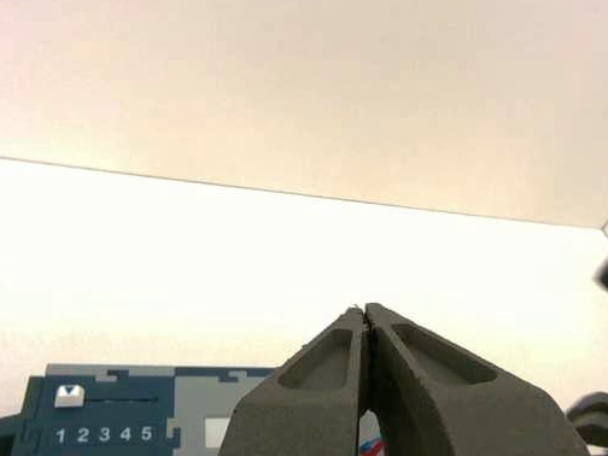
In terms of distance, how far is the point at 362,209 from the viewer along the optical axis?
819 millimetres

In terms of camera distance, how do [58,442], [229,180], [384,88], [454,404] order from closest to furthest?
[454,404] < [58,442] < [384,88] < [229,180]

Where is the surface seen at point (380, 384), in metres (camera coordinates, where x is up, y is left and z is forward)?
(-0.036, -0.018, 0.118)

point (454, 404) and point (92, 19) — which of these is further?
point (92, 19)

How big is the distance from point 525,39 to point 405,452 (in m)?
0.691

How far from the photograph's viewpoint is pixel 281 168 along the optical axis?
0.767m

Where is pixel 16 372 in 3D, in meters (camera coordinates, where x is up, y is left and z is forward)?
(-0.137, 0.272, 0.505)

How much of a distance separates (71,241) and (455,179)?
21.95 inches

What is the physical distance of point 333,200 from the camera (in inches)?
32.13

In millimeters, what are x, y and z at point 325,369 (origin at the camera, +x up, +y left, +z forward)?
(-26, -4, 95)

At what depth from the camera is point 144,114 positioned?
2.230 feet

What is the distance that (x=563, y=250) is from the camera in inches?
35.02

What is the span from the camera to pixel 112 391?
423mm

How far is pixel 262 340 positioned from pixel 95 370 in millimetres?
209

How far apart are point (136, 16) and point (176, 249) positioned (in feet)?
0.899

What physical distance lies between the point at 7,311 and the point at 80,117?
259mm

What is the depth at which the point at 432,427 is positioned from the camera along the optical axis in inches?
3.08

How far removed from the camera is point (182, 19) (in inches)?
23.73

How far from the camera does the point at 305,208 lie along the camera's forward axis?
0.785 meters

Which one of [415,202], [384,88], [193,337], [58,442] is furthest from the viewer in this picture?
[415,202]

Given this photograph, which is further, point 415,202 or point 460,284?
point 415,202

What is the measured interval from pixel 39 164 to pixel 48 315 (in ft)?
0.807

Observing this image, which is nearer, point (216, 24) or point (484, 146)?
point (216, 24)
